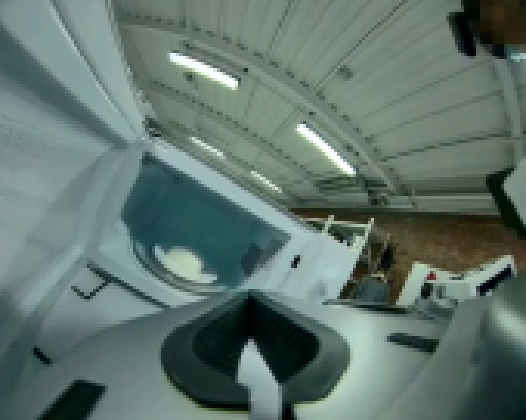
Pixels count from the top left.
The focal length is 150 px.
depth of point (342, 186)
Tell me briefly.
Somewhere near 2.99 m.
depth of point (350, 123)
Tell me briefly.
Maybe 1.92 m.
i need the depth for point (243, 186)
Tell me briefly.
It's roughly 0.25 m from the lens.
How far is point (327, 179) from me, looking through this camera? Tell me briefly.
About 3.42 m.
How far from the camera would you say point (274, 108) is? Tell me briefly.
It's 2.42 m away.
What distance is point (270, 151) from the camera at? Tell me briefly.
That's 3.53 m.
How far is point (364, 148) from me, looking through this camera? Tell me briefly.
I'd say 2.00 m.
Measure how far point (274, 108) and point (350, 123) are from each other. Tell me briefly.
The distance is about 1.27 m.
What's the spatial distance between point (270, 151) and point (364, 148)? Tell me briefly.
Estimated: 2.05 m.
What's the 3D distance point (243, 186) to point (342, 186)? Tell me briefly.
Straight line: 3.21 m.
